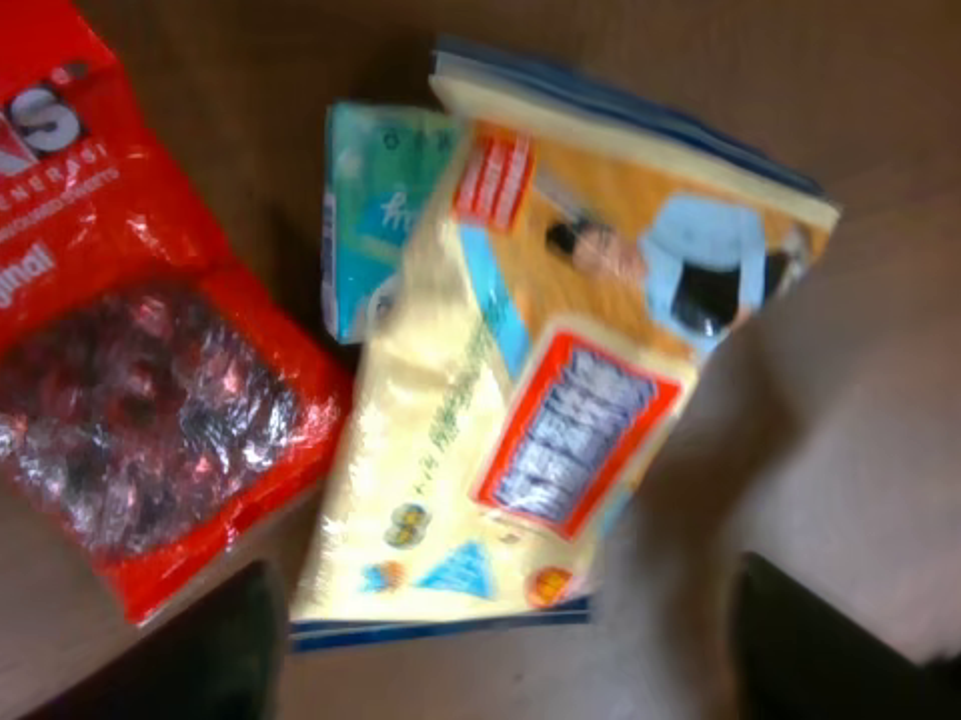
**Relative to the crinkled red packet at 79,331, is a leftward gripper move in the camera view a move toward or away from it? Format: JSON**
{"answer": "toward"}

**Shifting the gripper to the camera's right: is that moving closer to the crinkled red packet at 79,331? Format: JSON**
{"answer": "no"}

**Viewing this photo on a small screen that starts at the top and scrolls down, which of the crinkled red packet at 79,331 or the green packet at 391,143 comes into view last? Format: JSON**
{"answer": "the crinkled red packet"}

